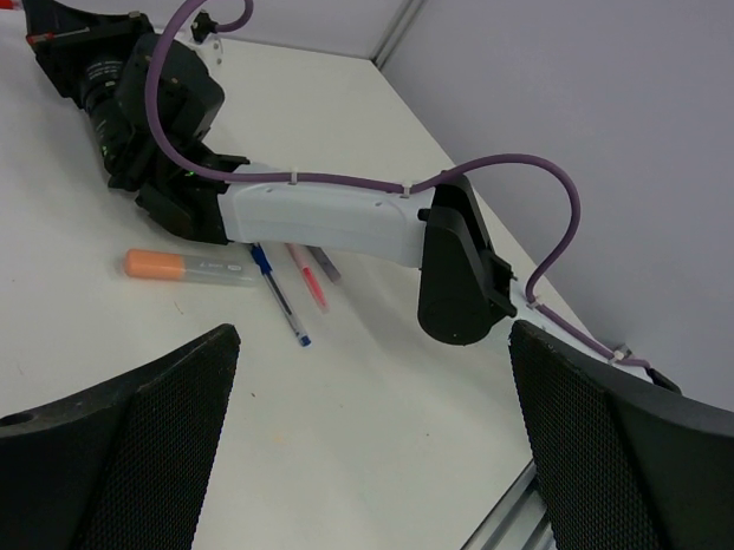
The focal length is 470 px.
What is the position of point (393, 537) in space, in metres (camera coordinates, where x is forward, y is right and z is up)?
(0.380, 0.022, -0.217)

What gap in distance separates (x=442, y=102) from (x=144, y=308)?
2.366 ft

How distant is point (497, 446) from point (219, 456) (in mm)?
297

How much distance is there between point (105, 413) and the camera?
81 mm

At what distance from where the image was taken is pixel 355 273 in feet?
1.76

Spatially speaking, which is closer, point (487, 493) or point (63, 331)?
point (63, 331)

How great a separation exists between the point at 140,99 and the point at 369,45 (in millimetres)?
690

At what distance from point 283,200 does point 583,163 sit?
0.59m

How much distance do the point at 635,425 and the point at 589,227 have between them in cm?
78.6

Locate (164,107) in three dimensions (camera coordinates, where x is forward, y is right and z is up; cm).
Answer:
(35.8, -15.6, 12.9)

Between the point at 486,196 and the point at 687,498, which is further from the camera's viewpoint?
the point at 486,196

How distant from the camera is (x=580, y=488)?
0.10 metres

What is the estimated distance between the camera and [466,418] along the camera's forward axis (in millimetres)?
498

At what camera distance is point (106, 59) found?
40.2 cm

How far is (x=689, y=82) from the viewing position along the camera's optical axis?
64.0 cm

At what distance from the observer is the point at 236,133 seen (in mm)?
569

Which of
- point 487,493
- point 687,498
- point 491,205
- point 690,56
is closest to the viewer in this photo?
point 687,498

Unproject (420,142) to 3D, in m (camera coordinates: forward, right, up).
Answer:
(0.813, 0.094, 0.234)

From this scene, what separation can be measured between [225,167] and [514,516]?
0.44m

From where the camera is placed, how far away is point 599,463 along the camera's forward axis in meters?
0.09

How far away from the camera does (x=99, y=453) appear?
0.254ft

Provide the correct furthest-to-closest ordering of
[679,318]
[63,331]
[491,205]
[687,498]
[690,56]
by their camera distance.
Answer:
[491,205], [679,318], [690,56], [63,331], [687,498]

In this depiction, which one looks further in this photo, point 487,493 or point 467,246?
point 487,493
